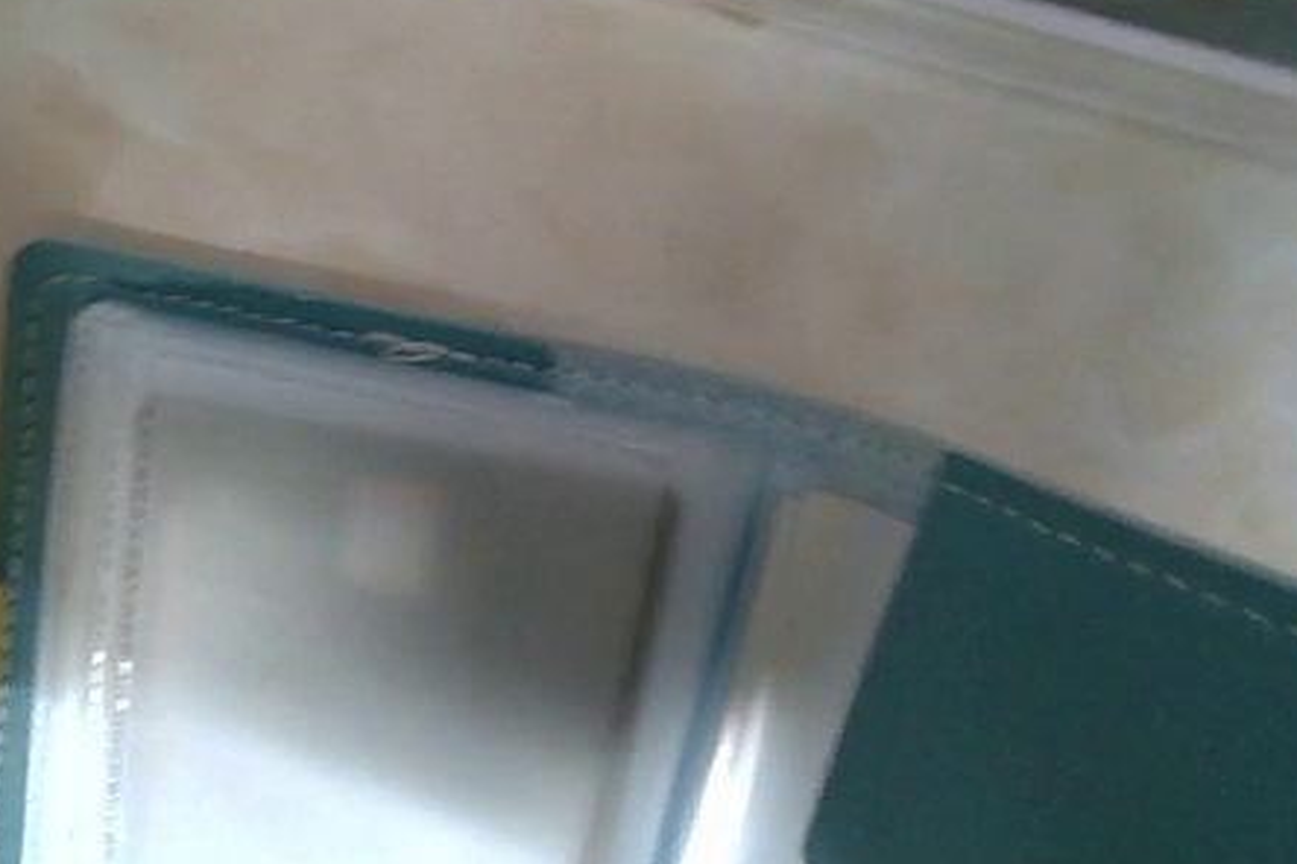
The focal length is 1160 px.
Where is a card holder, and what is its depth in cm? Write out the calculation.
Location: (446, 637)
Edges: (2, 713), (1070, 802)
Size in pixels = √((1070 − 2)² + (802 − 713)²) = 1072 px
Physical size ≈ 11.0 cm
Distance from the camera = focal length × physical size / size in pixels = 1160 × 11.0 / 1072 = 11.9 cm
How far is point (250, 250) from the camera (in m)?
0.12
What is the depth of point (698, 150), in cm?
11.1
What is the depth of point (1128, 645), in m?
0.09
